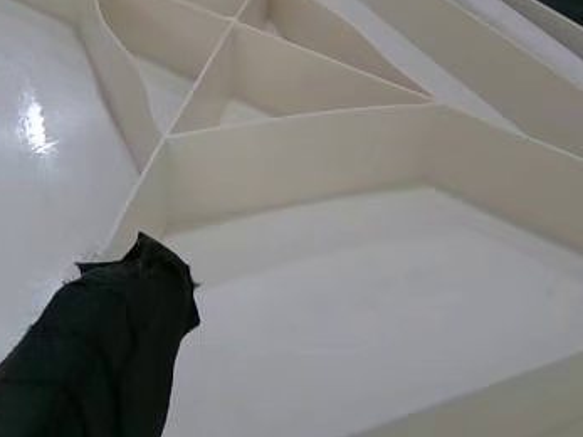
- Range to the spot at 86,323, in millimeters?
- About 76 millimeters.
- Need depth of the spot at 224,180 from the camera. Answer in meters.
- About 0.217 meters.
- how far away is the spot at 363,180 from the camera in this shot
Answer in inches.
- About 9.3 inches.
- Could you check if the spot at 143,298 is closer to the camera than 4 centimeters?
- No.
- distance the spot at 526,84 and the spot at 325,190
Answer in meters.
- About 0.132 meters.
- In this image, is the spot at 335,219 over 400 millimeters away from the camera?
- No.
